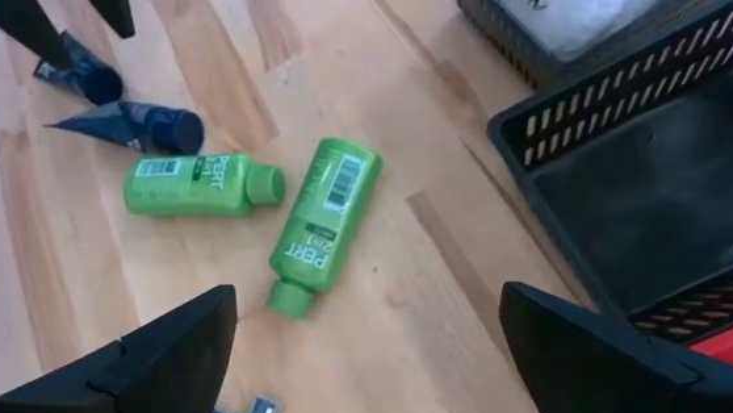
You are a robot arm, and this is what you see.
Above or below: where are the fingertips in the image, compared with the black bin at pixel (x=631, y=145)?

The fingertips appear below the black bin at pixel (x=631, y=145) in the image.

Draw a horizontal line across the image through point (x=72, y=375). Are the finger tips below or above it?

The finger tips appear above point (x=72, y=375) in the image.

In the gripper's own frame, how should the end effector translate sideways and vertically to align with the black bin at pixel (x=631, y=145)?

Move 13.7 centimeters right and 2.3 centimeters up.

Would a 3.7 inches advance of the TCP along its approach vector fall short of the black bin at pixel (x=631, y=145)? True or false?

True.

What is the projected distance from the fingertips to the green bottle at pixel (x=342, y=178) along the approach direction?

Around 12.5 centimeters forward.

